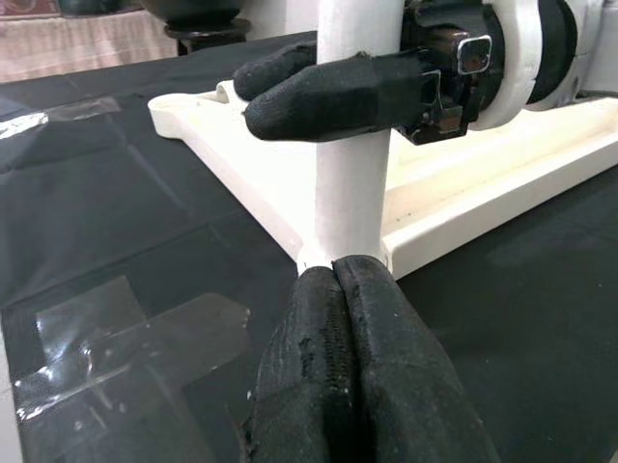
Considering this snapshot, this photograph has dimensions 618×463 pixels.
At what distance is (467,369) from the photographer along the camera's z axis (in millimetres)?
228

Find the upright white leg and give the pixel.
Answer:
[351,145]

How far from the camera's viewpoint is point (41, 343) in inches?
9.09

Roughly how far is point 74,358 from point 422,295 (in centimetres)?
21.8

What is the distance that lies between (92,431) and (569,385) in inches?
10.03

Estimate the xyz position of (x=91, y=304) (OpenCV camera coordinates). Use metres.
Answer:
(-0.147, 0.046, 0.256)

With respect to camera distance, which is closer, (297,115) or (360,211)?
(297,115)

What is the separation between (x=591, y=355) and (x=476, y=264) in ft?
0.294

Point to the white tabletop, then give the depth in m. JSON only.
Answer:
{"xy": [482, 183], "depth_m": 0.324}

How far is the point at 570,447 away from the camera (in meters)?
0.196

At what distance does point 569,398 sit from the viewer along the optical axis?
0.710 ft

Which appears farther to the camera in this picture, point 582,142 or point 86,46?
point 86,46

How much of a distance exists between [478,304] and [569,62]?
159 millimetres

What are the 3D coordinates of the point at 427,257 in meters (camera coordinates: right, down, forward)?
(0.081, 0.017, 0.284)

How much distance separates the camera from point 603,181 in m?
0.402

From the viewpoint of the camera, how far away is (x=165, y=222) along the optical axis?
1.078ft

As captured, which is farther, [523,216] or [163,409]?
[523,216]

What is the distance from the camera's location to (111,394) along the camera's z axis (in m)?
0.207

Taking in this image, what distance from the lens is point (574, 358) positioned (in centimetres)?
23.7
